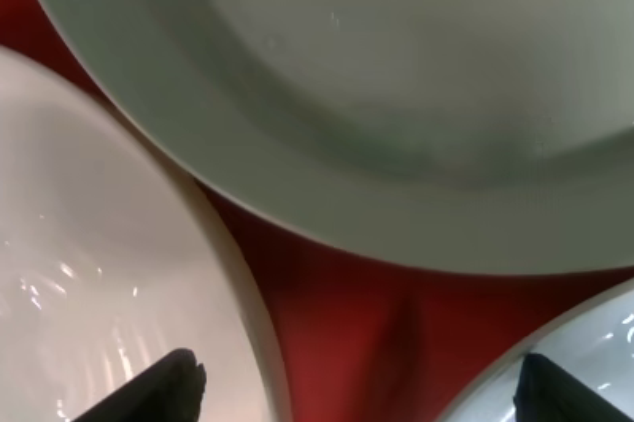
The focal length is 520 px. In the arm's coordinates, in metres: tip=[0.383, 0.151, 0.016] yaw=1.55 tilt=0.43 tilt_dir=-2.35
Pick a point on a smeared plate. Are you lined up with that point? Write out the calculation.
Smeared plate: pixel (46, 262)
Going straight down, the gripper lands at: (389, 324)
Offset right in the image ≈ -0.104 m
Offset up in the image ≈ 0.004 m
Image right, in the arm's axes = (cos(yaw), sin(yaw)) = (cos(1.55), sin(1.55)) = (0.021, 1.000)
Image up, in the arm's axes = (-sin(yaw), cos(yaw)) = (-1.000, 0.021)
Move = offset right * image right + offset up * image up = -0.104 * (0.021, 1.000) + 0.004 * (-1.000, 0.021) = (-0.006, -0.104) m
New position = tip + move = (0.383, 0.151) + (-0.006, -0.104) = (0.377, 0.047) m
Length of the move = sqrt((-0.006)^2 + (-0.104)^2) = 0.104 m
Lined up (within 0.02 m)? 0.104 >= 0.02, so no
